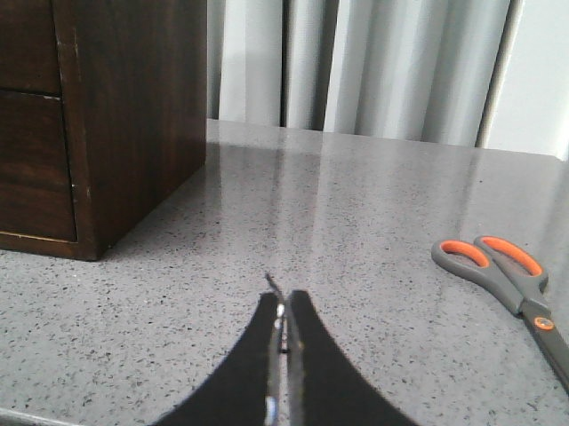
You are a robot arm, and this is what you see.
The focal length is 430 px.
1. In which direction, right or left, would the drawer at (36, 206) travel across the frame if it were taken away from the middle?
left
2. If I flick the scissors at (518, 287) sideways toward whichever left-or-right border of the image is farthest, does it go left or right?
left
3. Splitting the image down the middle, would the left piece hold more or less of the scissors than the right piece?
less
